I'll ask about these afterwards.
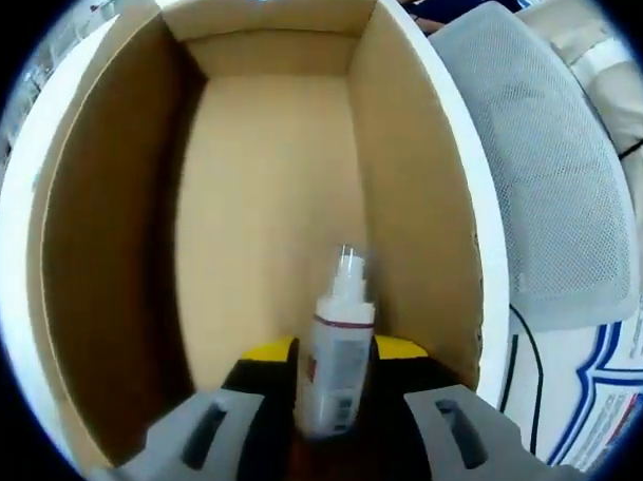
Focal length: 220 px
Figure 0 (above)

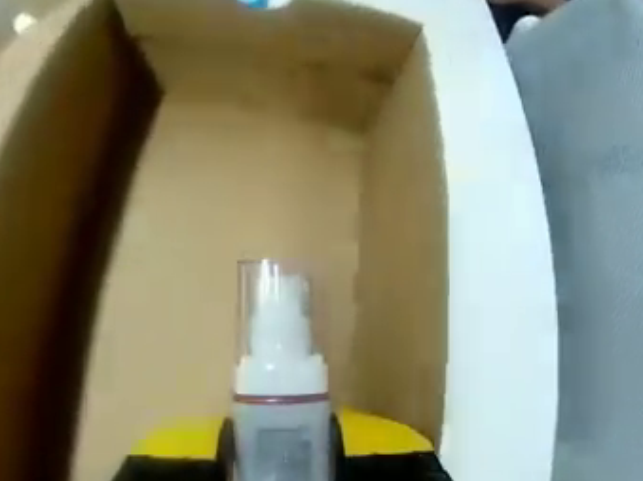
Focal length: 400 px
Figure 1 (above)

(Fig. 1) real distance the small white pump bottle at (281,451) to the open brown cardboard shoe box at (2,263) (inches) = 4.5
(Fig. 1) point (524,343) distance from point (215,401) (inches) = 7.4
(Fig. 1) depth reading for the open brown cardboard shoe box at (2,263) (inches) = 4.3
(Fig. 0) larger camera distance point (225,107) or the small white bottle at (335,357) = point (225,107)
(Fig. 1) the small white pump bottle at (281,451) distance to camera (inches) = 4.0
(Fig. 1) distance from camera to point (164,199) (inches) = 7.8
